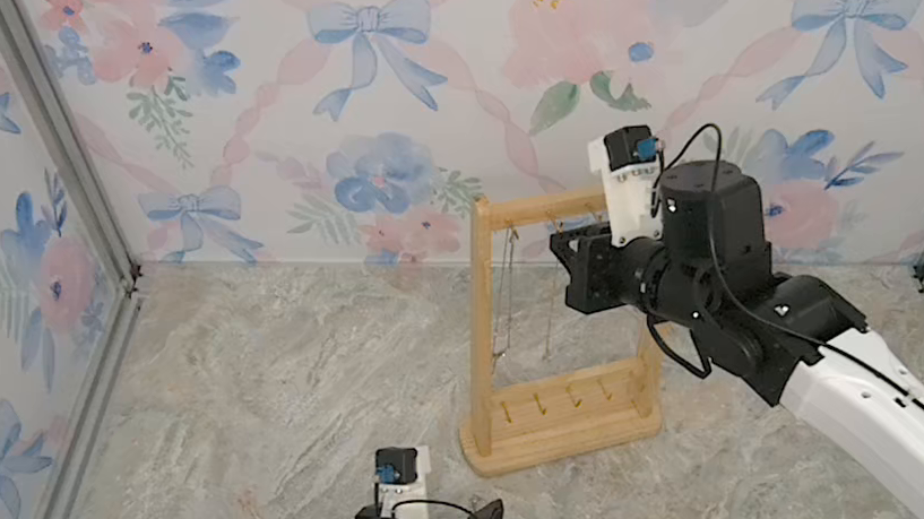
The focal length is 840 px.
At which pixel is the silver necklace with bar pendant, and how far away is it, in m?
(511, 372), 1.114 m
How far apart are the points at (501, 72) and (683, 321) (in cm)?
52.0
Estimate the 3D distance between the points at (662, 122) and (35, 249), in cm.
80.5
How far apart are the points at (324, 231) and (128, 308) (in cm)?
30.6
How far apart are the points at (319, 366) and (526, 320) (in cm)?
29.0
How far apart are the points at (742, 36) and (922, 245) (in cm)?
47.4
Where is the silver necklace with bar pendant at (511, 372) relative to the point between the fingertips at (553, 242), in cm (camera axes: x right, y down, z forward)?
-2.6, 12.7, 33.2
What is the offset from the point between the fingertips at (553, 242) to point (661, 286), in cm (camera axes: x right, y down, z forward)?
7.1, 5.2, -13.4
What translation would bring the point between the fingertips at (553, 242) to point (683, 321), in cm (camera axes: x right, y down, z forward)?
8.6, 7.9, -14.0
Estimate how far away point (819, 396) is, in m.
0.542
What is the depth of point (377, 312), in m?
1.183
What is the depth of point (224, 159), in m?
1.126
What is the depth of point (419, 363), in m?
1.129
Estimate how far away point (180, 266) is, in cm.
125.3
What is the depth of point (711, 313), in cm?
59.3
